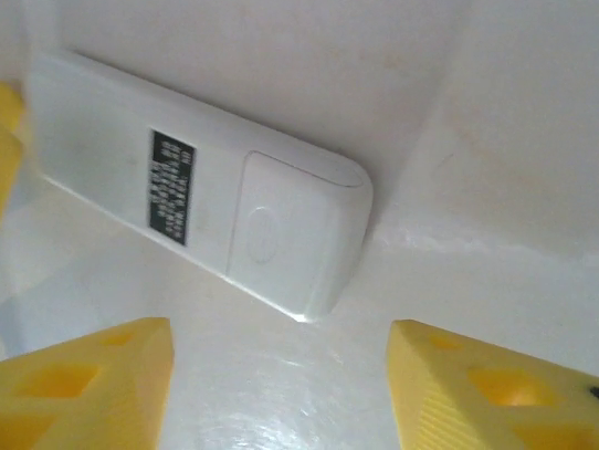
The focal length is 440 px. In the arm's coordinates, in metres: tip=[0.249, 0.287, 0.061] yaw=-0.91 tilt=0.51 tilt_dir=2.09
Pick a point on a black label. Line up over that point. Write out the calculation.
Black label: pixel (174, 157)
Spot straight below the gripper: (342, 259)
Gap right in the image ≈ -0.057 m
Gap up in the image ≈ 0.021 m
Image right, in the arm's axes = (cos(yaw), sin(yaw)) = (cos(-0.91), sin(-0.91)) = (0.614, -0.790)
Image up, in the arm's axes = (-sin(yaw), cos(yaw)) = (0.790, 0.614)
Move = gap right × image right + gap up × image up = -0.057 × (0.614, -0.790) + 0.021 × (0.790, 0.614) = (-0.018, 0.058) m
New position = tip + move = (0.249, 0.287) + (-0.018, 0.058) = (0.231, 0.345) m
Length of the move = √((-0.018)² + 0.058²) = 0.061 m
Lined up to begin with (within 0.02 m)? 0.061 ≥ 0.02, so no
